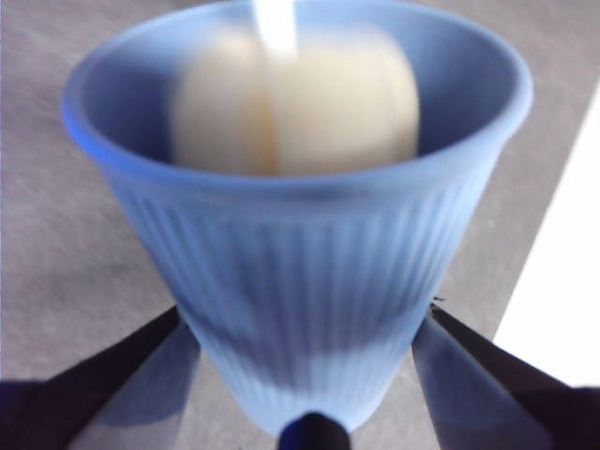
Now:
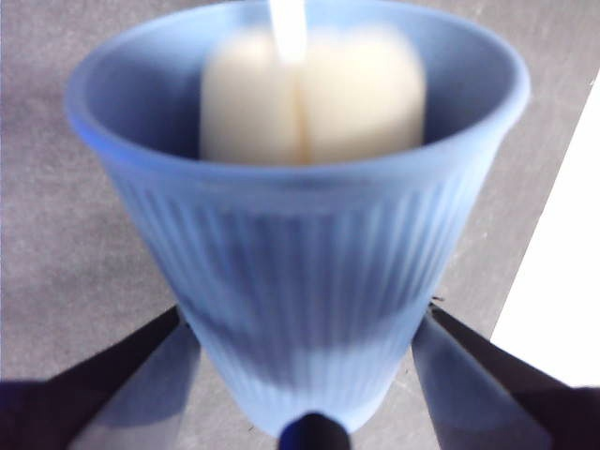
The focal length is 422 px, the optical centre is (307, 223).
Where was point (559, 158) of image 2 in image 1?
[568, 148]
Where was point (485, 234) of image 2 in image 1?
[491, 222]
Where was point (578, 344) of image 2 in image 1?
[587, 339]
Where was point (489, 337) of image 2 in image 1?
[493, 333]
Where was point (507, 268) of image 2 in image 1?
[514, 261]
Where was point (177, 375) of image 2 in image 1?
on the gripper
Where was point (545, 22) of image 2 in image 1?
[553, 1]
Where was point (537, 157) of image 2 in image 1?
[545, 145]
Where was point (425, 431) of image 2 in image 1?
[428, 427]
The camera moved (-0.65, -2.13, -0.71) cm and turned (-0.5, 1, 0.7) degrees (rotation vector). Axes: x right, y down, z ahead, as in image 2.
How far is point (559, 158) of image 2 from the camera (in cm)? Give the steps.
In image 1: (568, 148)
Lens distortion: small
With the camera's turn undone = (568, 148) rotated by (0.5, -1, -0.7) degrees = (557, 142)
Disparity in y = 142 − 158 = -16 px
Pixels from centre = 142 − 223 = -81 px
Depth = (focal length × move down − pixels from centre × move ahead) ÷ disparity = (422 × (-2.13) − (-81) × (-0.71)) ÷ (-16) = (-898.86 − 57.51) ÷ (-16) = -956.37 ÷ (-16) = 59.8 cm
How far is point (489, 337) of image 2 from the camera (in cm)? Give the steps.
In image 1: (493, 333)
Lens distortion: small
With the camera's turn undone = (493, 333) rotated by (0.5, -1, -0.7) degrees = (485, 326)
Disparity in y = 326 − 337 = -11 px
Pixels from centre = 326 − 223 = 103 px
Depth = (focal length × move down − pixels from centre × move ahead) ÷ disparity = (422 × (-2.13) − 103 × (-0.71)) ÷ (-11) = (-898.86 − (-73.13)) ÷ (-11) = -825.73 ÷ (-11) = 75.1 cm
